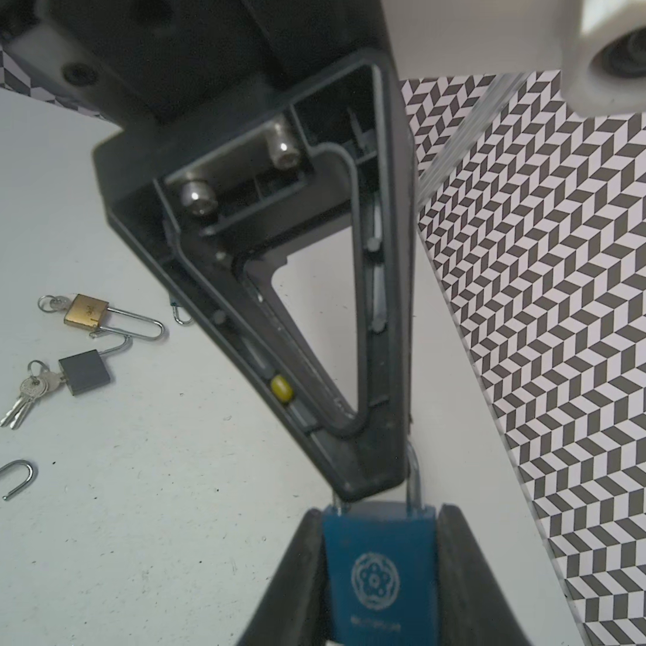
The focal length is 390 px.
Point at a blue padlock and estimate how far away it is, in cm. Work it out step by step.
Location: (378, 537)
Opposite edges: (325, 548), (435, 545)
Apparent size = sqrt((435 - 325)**2 + (548 - 545)**2) = 110 px
True size ~ 2.3 cm
Distance = focal length * true size / apparent size = 390 * 2.3 / 110 = 8.2 cm
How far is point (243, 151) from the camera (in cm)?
8.3
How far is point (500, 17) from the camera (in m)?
0.089
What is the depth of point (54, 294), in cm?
36.9
